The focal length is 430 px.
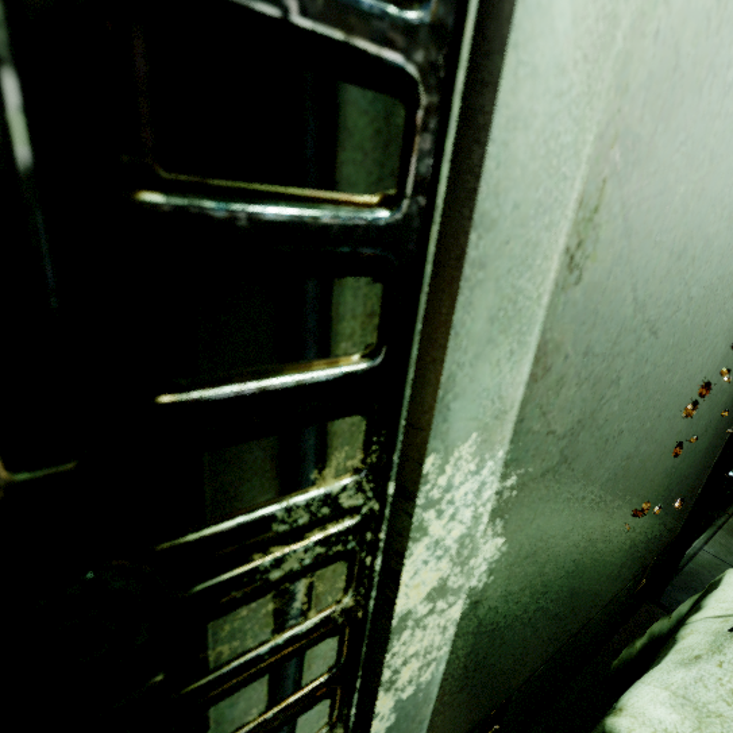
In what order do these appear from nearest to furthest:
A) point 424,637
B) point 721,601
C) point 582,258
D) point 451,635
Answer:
point 582,258 → point 424,637 → point 451,635 → point 721,601

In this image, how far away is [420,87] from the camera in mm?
319

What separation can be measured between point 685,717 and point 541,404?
66 cm

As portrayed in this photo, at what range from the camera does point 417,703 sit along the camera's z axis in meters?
0.68

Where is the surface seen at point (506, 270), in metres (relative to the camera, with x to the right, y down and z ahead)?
(0.13, -0.09, 0.41)

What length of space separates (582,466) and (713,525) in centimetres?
414

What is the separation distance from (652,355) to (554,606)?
0.68 m

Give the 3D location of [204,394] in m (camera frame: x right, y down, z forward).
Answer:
(-0.11, 0.02, 0.30)

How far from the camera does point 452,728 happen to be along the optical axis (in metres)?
0.95

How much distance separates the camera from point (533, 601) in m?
0.95

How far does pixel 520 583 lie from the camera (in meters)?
0.85

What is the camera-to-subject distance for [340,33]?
0.27 m

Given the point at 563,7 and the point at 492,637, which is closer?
the point at 563,7

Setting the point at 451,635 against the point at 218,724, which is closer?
the point at 218,724

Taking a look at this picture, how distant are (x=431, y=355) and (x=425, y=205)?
0.43 feet

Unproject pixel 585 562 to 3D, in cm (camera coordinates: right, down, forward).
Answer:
(56, 50, 109)

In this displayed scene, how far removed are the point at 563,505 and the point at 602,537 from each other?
1.30 ft

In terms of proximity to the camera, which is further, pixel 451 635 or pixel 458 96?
pixel 451 635

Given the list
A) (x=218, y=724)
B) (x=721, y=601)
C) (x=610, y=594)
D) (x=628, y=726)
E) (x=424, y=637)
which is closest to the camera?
(x=218, y=724)

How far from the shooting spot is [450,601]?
61 cm

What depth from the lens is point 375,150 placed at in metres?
0.32

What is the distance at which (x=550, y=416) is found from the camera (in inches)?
25.5

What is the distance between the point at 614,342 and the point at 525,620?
680 mm
